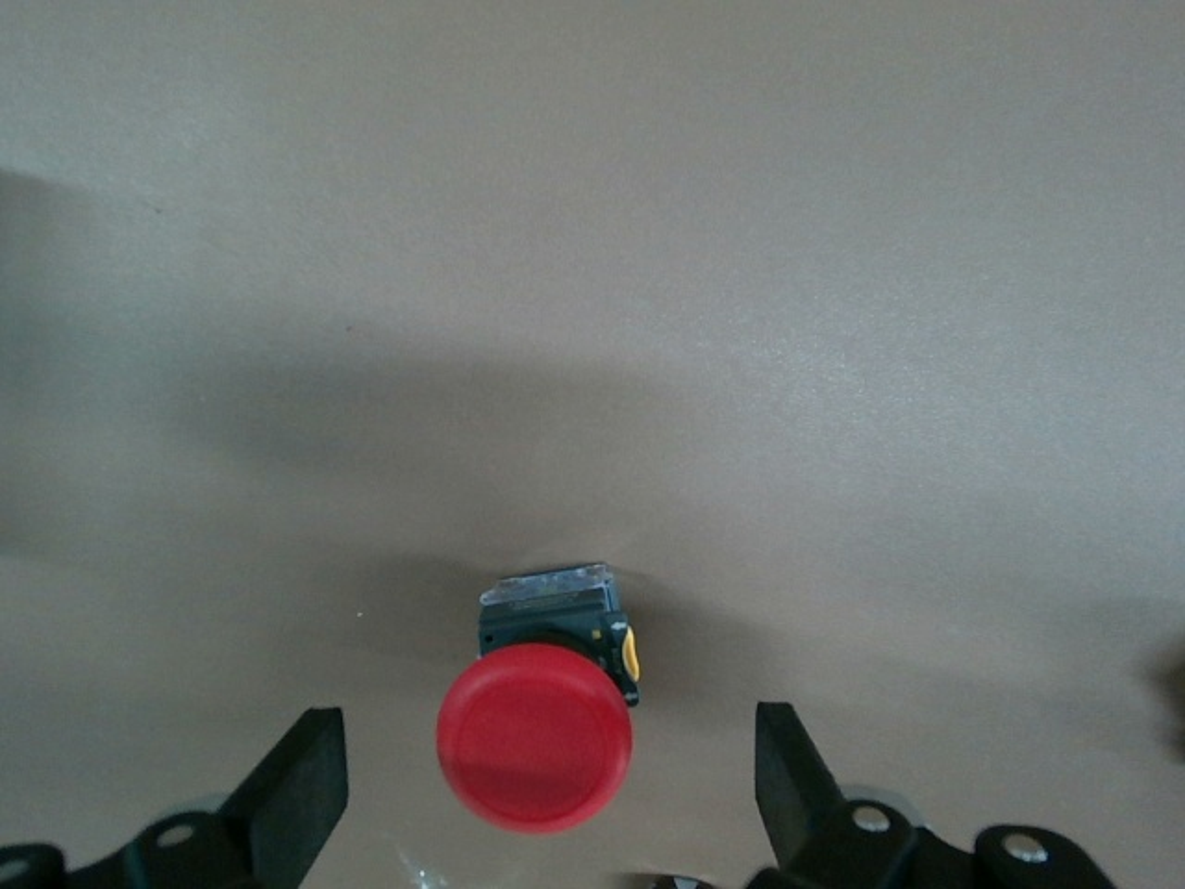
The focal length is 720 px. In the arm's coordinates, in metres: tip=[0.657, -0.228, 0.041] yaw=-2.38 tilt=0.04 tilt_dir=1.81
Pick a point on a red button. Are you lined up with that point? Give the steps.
Red button: pixel (532, 726)
Where the gripper would land: (553, 724)
Gap right in the image ≈ -0.002 m
Gap up in the image ≈ 0.012 m
Image right, in the arm's axes = (cos(yaw), sin(yaw)) = (cos(-2.38), sin(-2.38)) = (-0.724, -0.690)
Image up, in the arm's axes = (-sin(yaw), cos(yaw)) = (0.690, -0.724)
Move = gap right × image right + gap up × image up = -0.002 × (-0.724, -0.690) + 0.012 × (0.690, -0.724) = (0.010, -0.007) m
Target = tip + move = (0.657, -0.228) + (0.010, -0.007) = (0.667, -0.235) m
Distance to move = √(0.010² + (-0.007)²) = 0.012 m
Lined up (within 0.02 m)? 0.012 < 0.02, so yes
